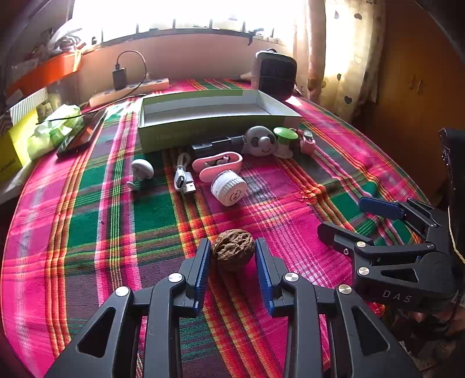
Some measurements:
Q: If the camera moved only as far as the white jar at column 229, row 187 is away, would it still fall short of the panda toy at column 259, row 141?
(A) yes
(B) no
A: A
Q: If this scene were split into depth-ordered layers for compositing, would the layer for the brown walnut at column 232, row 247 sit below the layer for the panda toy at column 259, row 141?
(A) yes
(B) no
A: B
